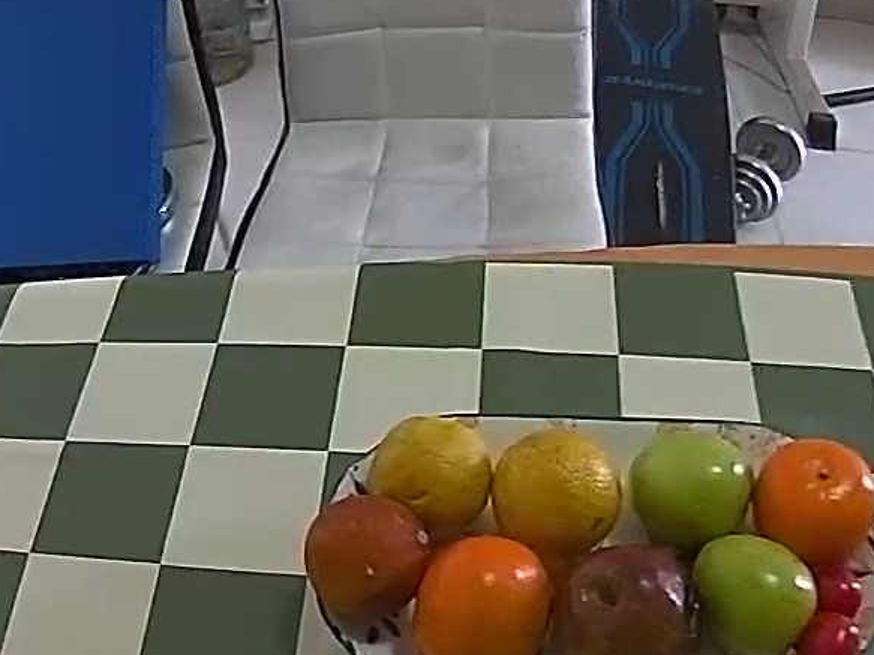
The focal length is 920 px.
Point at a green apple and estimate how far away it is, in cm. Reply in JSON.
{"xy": [688, 483], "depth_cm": 41.0}
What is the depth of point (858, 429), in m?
0.481
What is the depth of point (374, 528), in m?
0.390
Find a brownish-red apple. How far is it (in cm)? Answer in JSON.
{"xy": [627, 616], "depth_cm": 36.3}
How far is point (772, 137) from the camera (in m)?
1.595
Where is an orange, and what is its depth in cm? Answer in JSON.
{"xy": [814, 499], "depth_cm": 39.1}
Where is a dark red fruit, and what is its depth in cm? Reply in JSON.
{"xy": [368, 556], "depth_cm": 38.5}
